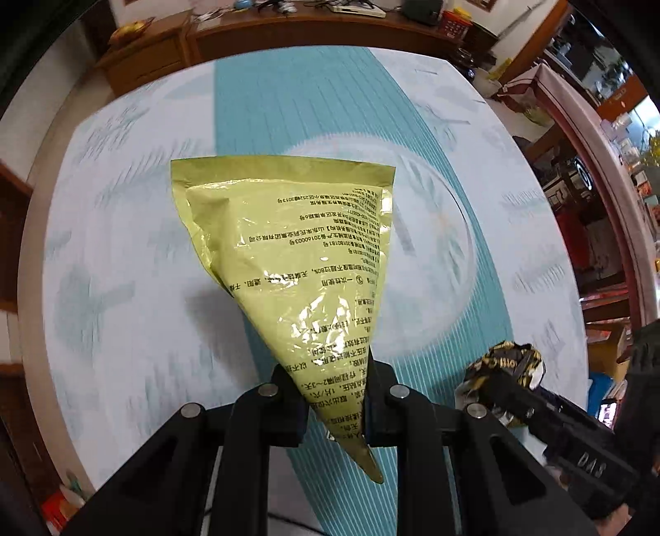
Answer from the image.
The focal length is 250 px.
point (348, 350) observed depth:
8.0 centimetres
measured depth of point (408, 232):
19.4 centimetres
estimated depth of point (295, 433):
6.3 centimetres
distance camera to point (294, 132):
20.2 centimetres
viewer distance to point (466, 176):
21.9 centimetres
